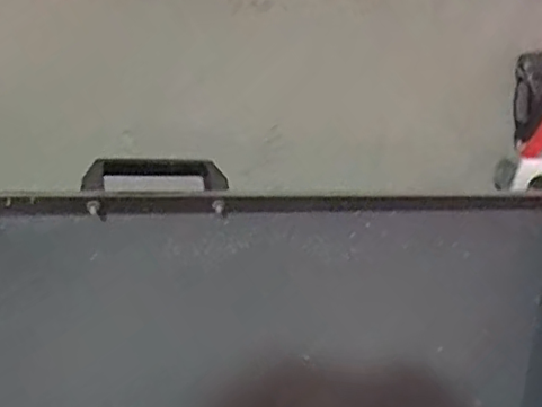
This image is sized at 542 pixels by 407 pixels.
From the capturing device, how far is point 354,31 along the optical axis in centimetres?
80.8

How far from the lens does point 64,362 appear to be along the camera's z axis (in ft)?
2.11

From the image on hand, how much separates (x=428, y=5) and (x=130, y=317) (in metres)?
0.51

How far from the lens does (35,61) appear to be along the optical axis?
2.227 ft

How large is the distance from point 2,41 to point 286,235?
0.34m

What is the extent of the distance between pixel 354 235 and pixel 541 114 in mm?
372

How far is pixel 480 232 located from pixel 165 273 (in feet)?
1.13

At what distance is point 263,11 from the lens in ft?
2.46

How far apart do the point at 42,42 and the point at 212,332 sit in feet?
1.11

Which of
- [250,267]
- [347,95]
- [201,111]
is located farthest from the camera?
[347,95]

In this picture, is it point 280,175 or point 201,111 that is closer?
point 201,111

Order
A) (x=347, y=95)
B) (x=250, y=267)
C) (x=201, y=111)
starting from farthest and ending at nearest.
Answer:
(x=347, y=95) → (x=201, y=111) → (x=250, y=267)

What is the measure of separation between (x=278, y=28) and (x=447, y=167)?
0.32m

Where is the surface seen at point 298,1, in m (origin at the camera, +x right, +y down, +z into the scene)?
(0.030, -0.227, 0.767)

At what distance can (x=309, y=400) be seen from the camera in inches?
29.04

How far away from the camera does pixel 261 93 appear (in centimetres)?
78.7

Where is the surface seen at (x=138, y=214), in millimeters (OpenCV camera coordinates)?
(-120, 10, 611)

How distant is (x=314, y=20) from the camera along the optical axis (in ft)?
2.57

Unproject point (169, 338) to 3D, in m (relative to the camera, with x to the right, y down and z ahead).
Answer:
(-0.100, 0.133, 0.671)

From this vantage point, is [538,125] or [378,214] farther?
[538,125]

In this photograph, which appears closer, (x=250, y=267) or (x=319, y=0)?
(x=250, y=267)

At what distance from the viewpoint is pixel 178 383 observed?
2.256 feet

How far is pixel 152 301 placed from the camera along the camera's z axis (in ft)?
2.14
